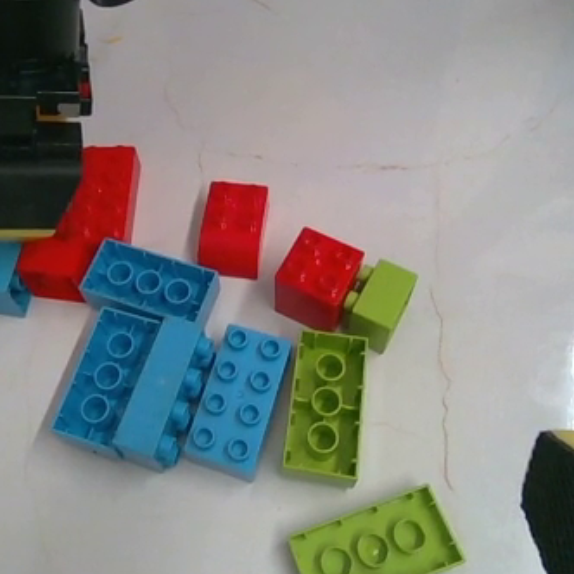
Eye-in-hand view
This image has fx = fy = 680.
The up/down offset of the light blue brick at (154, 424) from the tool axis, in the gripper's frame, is 13.5 centimeters down.
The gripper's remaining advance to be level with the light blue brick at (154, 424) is 15.5 centimeters.
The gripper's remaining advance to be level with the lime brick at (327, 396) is 17.1 centimeters.
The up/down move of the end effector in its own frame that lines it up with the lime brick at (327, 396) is 13.4 centimeters down.
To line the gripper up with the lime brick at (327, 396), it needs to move 6.0 centimeters to the right.
